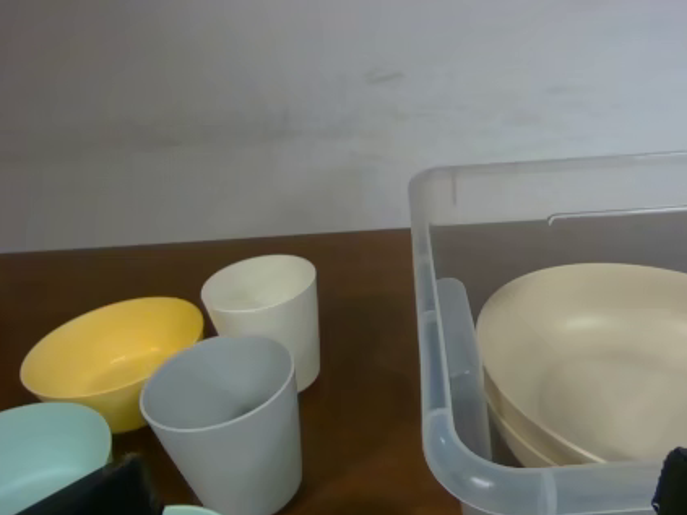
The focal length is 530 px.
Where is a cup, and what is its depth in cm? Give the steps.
Pixel: (218, 397)
Endpoints: (191, 346), (290, 499)
Size in the image = √((290 − 191)² + (499 − 346)²) = 182 px
Physical size ≈ 10.1 cm
Depth = focal length × physical size ÷ size in the image = 530 × 10.1 ÷ 182 = 29.4 cm
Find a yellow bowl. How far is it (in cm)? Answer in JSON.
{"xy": [88, 366], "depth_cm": 39.7}
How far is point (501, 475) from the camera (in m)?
0.154
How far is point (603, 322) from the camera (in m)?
0.364
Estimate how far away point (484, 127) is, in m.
0.574
